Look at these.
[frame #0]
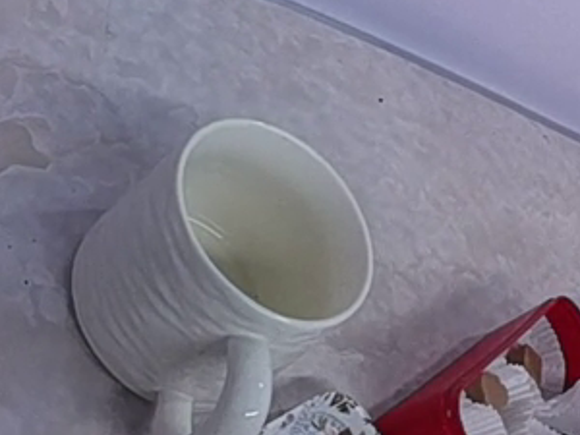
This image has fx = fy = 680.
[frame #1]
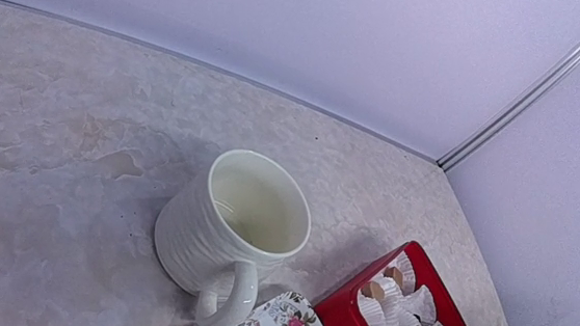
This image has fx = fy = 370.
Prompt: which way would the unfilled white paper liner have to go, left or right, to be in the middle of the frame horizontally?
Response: Left.

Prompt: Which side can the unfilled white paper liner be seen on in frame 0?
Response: Right.

